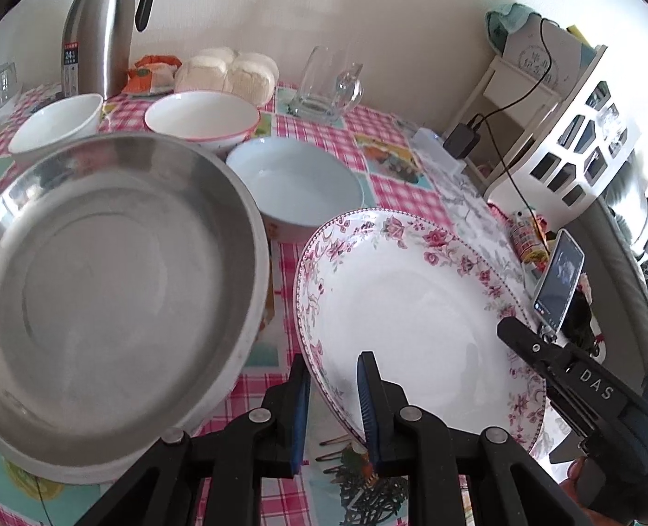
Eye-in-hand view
The depth of the spot at (283, 117) is 39 cm.
The distance from the camera to the spot at (271, 480) is 13 cm.
The depth at the spot at (483, 109) is 58 cm.
